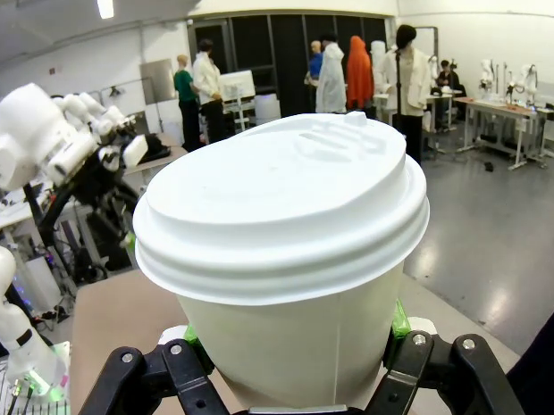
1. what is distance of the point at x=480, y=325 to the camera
roughly 61.4 inches
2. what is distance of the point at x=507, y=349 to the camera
roughly 52.0 inches
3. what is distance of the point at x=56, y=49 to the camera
roughly 178.2 inches
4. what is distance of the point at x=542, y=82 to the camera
roughly 138.4 inches
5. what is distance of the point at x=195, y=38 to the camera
roughly 225.3 inches
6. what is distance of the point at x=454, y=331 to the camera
roughly 60.7 inches
